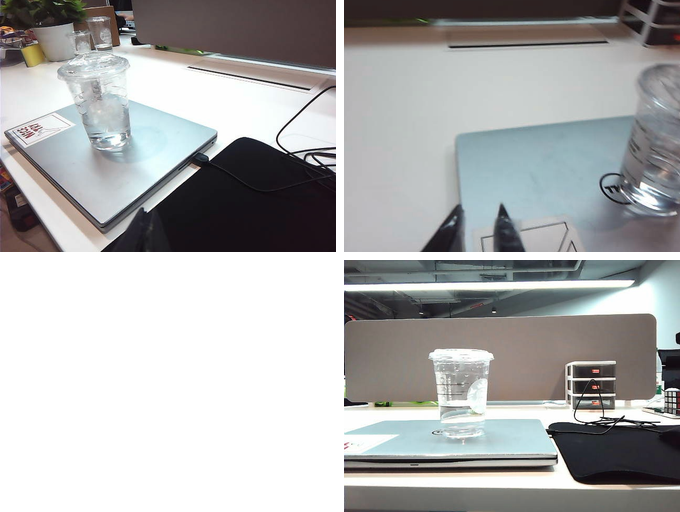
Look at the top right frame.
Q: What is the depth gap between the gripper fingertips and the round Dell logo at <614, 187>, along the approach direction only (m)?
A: It's 0.15 m.
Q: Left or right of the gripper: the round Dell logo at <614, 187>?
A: right
